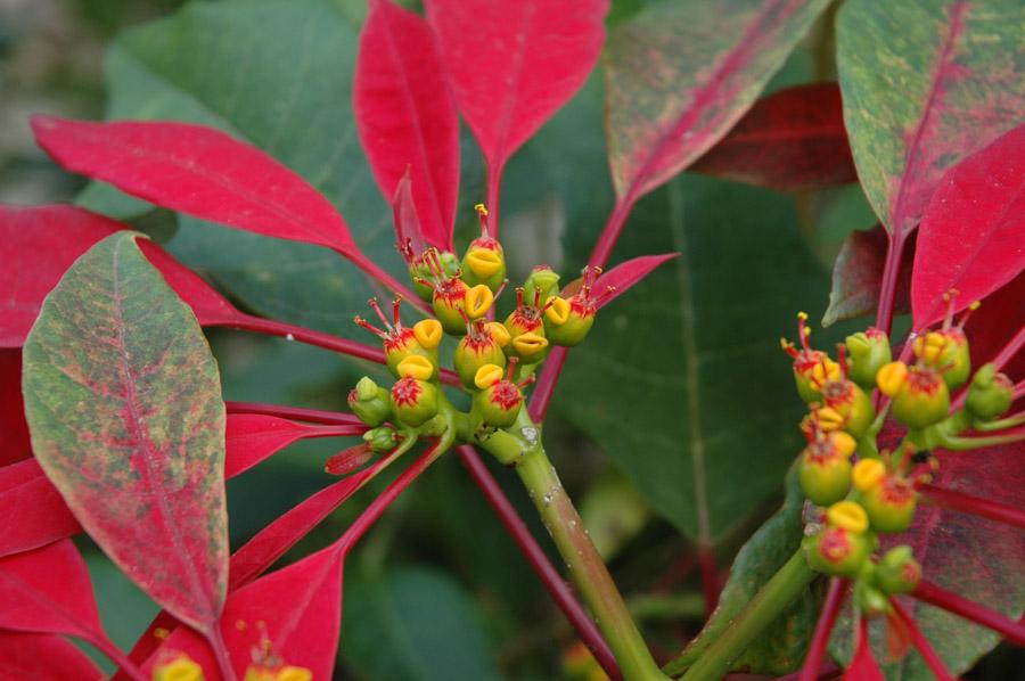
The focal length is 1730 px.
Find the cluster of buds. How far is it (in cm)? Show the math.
Position in the image: (857, 456)
Opposite edges: (841, 574), (952, 292)
Size in the image = sqrt((952 - 841)^2 + (574 - 292)^2) = 303 px
Physical size ≈ 4.1 cm
Distance = focal length * physical size / size in the image = 1730 * 4.1 / 303 = 23.4 cm
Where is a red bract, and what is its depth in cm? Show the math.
Position in the image: (203, 178)
Opposite edges: (35, 120), (411, 297)
Size in the image = sqrt((411 - 35)^2 + (297 - 120)^2) = 416 px
Physical size ≈ 6.7 cm
Distance = focal length * physical size / size in the image = 1730 * 6.7 / 416 = 27.9 cm
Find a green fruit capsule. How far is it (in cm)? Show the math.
Position in the image: (827, 467)
Opposite edges: (817, 503), (838, 431)
Size in the image = sqrt((838 - 817)^2 + (503 - 431)^2) = 75 px
Physical size ≈ 1.0 cm
Distance = focal length * physical size / size in the image = 1730 * 1.0 / 75 = 23.1 cm
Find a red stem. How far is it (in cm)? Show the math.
Position in the image: (318, 339)
Opposite edges: (220, 323), (457, 376)
Size in the image = sqrt((457 - 220)^2 + (376 - 323)^2) = 243 px
Physical size ≈ 3.8 cm
Distance = focal length * physical size / size in the image = 1730 * 3.8 / 243 = 27.1 cm
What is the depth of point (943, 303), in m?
0.25
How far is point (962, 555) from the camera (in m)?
0.24
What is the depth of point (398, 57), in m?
0.30
